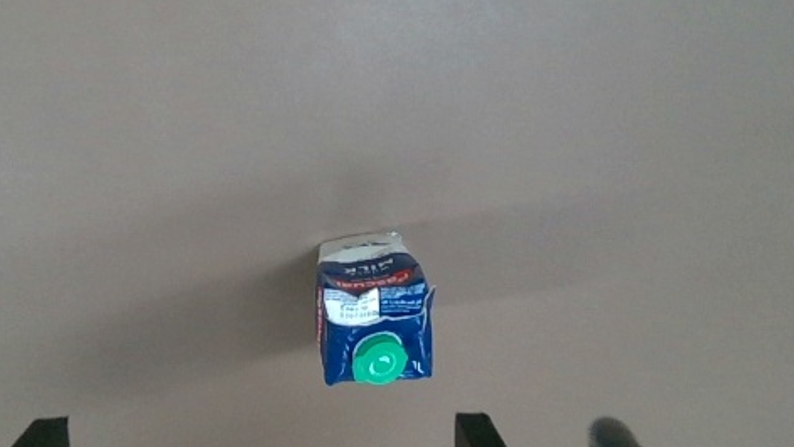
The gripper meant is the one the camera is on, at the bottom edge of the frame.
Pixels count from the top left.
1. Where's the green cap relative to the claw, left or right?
Right
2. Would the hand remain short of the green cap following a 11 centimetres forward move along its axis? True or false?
True
